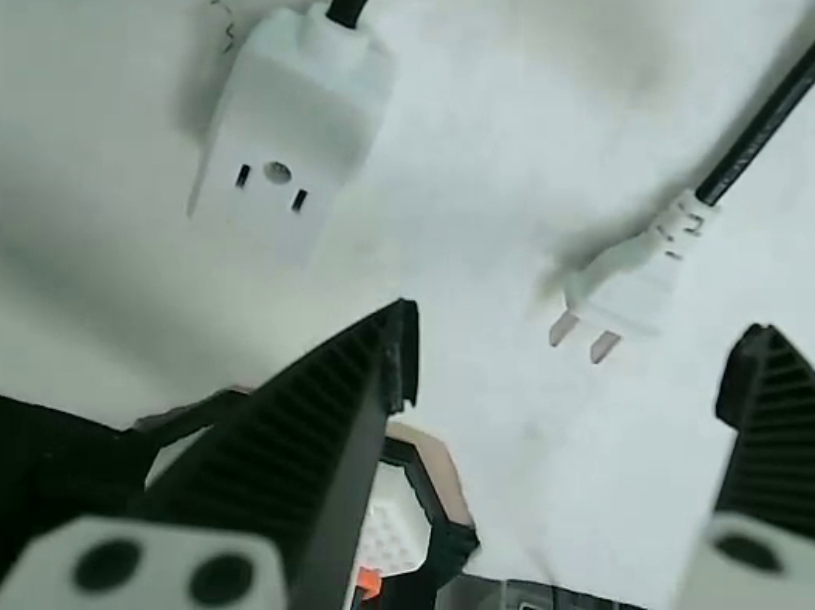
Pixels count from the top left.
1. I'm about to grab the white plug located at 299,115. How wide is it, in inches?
I'd estimate 1.1 in.
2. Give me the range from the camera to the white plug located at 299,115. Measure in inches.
Looks like 5.0 in.
